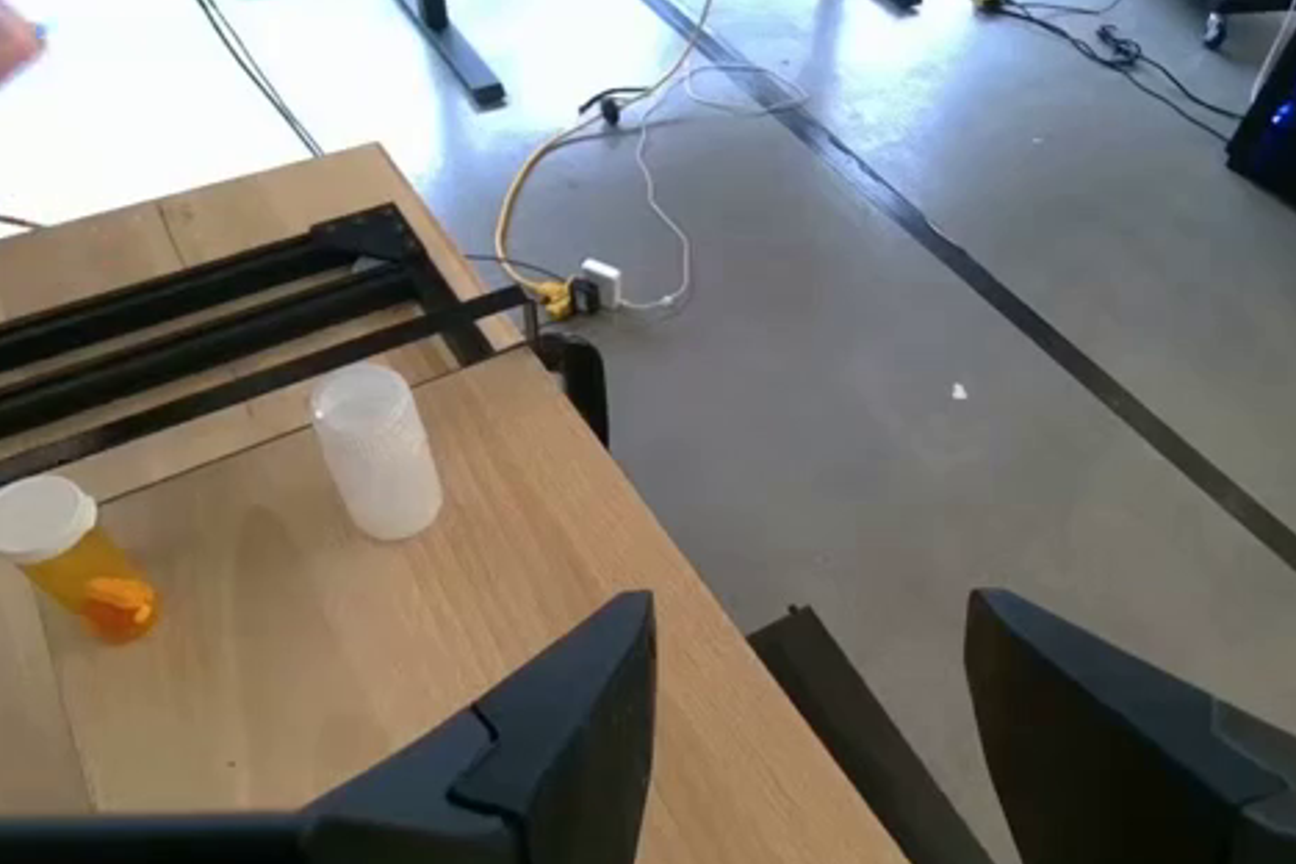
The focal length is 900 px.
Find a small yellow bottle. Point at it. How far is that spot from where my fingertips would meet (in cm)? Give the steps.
Where the fingertips would meet: at (828, 624), depth ~ 10.9 cm
Small yellow bottle: at (37, 527), depth ~ 25.1 cm
Forward = object depth - fingertip depth = 25.1 - 10.9 = 14.2 cm
Right of the fingertips ~ -21.0 cm
Down from the fingertips ~ -0.3 cm
Total distance = sqrt(forward**2 + right**2 + down**2) = sqrt(14.2**2 + (-21.0)**2 + (-0.3)**2) = 25.4 cm
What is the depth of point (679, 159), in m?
2.203
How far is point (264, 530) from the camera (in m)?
0.322
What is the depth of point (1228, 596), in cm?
157.6
